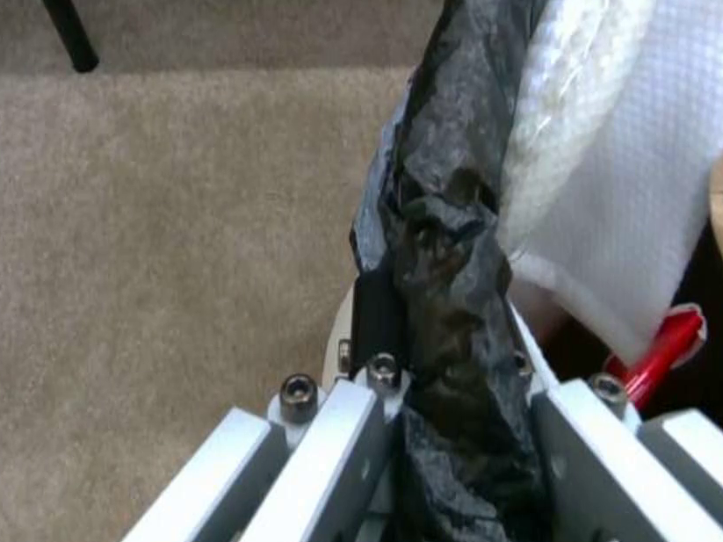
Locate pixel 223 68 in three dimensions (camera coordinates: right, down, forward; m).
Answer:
(-0.163, -0.181, 0.513)

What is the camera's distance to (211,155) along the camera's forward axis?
47.0 centimetres

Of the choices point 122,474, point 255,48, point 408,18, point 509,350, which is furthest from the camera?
point 408,18

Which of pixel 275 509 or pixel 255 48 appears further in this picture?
pixel 255 48

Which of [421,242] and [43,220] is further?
[43,220]

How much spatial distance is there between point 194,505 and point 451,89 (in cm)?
9.2

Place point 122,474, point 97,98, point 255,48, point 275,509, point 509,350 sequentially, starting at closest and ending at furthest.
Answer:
point 275,509 < point 509,350 < point 122,474 < point 97,98 < point 255,48

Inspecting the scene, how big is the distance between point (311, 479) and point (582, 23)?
117mm

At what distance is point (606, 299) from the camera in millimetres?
173

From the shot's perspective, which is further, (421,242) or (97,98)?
(97,98)

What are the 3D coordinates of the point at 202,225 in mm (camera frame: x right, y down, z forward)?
(-161, -35, 442)

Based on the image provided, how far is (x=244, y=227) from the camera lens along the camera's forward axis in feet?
1.467

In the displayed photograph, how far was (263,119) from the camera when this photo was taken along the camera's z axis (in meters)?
0.496

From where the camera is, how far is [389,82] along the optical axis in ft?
1.776

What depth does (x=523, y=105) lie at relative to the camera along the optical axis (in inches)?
4.78

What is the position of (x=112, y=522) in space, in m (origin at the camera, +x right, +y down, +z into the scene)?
(-0.197, 0.149, 0.347)

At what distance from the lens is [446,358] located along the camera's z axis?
0.298 ft

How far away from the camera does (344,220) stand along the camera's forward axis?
0.466 metres

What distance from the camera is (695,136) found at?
5.42 inches

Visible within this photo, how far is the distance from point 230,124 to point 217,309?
169mm

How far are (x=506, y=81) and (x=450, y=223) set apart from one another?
39mm

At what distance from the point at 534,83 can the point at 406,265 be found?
0.057 meters

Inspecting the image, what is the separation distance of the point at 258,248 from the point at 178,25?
9.94 inches
